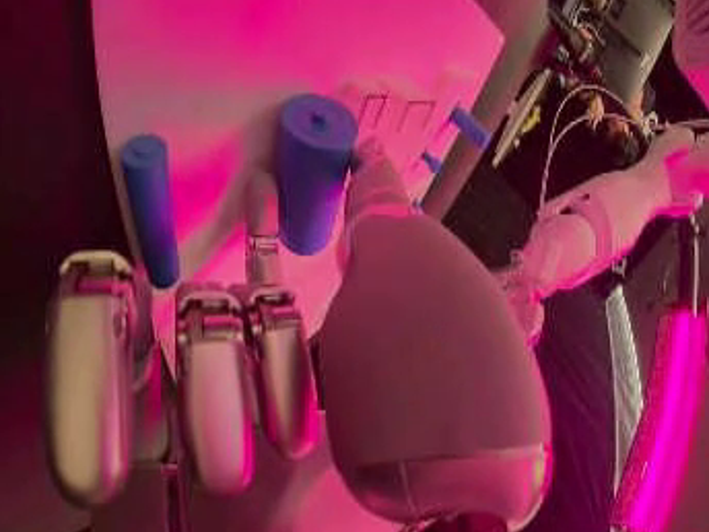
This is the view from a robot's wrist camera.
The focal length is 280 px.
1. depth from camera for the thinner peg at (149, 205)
Roughly 7.6 cm.
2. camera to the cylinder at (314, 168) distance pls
That's 10.7 cm.
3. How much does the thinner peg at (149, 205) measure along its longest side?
It measures roughly 4.9 cm.
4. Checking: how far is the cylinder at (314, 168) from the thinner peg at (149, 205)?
They're about 6.1 cm apart.
